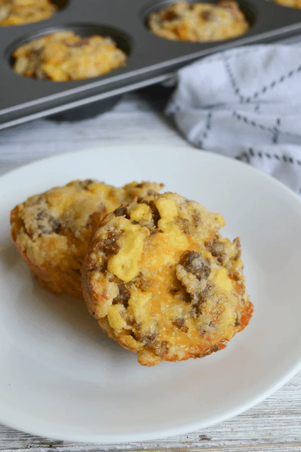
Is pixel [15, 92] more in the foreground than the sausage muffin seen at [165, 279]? nope
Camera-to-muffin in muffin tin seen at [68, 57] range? I'd estimate 43 cm.
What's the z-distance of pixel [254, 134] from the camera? 41 cm, roughly.
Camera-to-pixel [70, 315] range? About 30 cm from the camera.
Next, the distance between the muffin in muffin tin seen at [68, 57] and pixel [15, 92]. Straight line: 5 cm.
